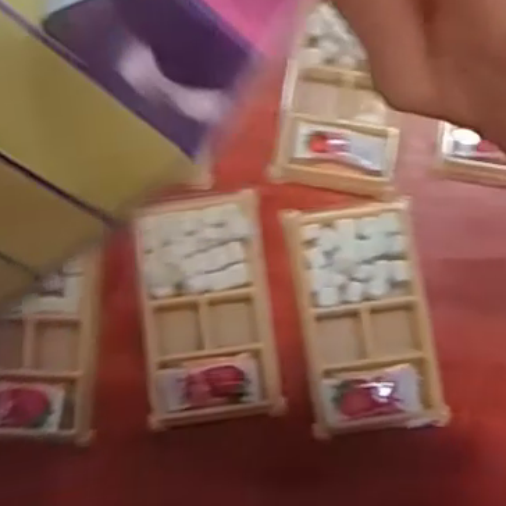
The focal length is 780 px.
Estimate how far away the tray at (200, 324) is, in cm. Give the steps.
Opposite edges: (189, 197), (218, 420)
True size ≈ 13.6 cm
Size in the image = √((218 − 189)² + (420 − 197)²) = 225 px
Depth = focal length × true size ÷ size in the image = 780 × 13.6 ÷ 225 = 47.1 cm
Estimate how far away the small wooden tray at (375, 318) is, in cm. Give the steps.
Opposite edges: (347, 206), (382, 428)
True size ≈ 13.6 cm
Size in the image = √((382 − 347)² + (428 − 206)²) = 225 px
Depth = focal length × true size ÷ size in the image = 780 × 13.6 ÷ 225 = 47.1 cm
